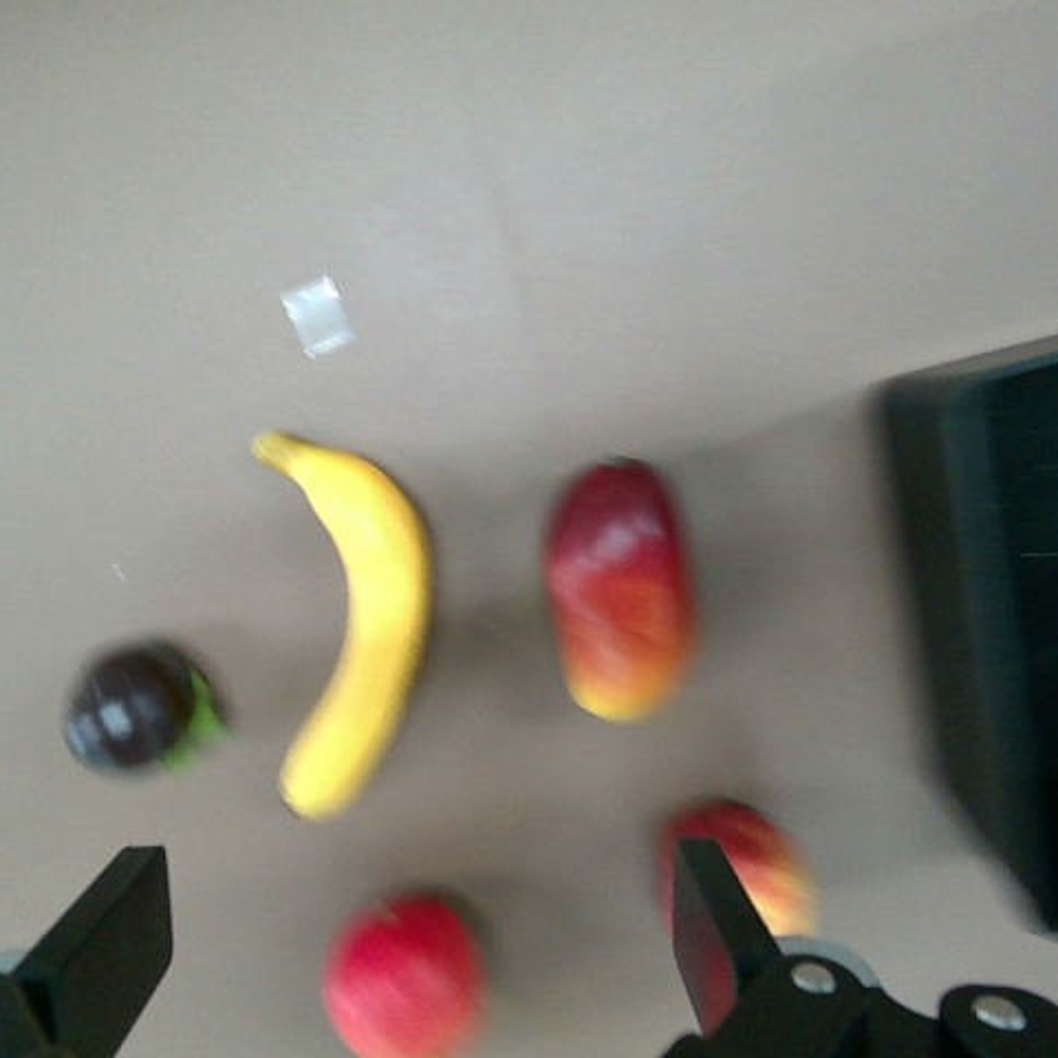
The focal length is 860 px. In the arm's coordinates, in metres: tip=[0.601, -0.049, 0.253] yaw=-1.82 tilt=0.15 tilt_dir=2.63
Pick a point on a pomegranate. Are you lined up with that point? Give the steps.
Pomegranate: at (404, 975)
Where the gripper would land: (480, 540)
Error right in the picture ≈ -0.038 m
Error up in the picture ≈ -0.202 m
Picture right, in the arm's axes = (cos(yaw), sin(yaw)) = (cos(-1.82), sin(-1.82)) = (-0.247, -0.969)
Picture up, in the arm's axes = (-sin(yaw), cos(yaw)) = (0.969, -0.247)
Move = error right × picture right + error up × picture up = -0.038 × (-0.247, -0.969) + (-0.202) × (0.969, -0.247) = (-0.186, 0.087) m
New position = tip + move = (0.601, -0.049) + (-0.186, 0.087) = (0.415, 0.038) m
Length of the move = √((-0.186)² + 0.087²) = 0.205 m
Lined up (within 0.02 m)? 0.205 ≥ 0.02, so no
